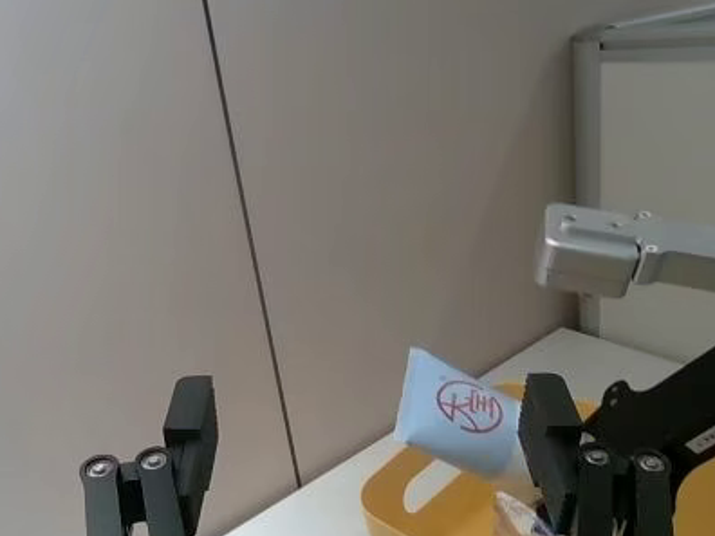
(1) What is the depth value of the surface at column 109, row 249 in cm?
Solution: roughly 49.2 centimeters
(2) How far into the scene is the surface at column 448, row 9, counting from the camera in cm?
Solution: roughly 65.5 centimeters
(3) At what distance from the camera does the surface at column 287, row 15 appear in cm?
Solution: roughly 54.7 centimeters
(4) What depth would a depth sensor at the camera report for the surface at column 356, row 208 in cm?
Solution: roughly 63.9 centimeters
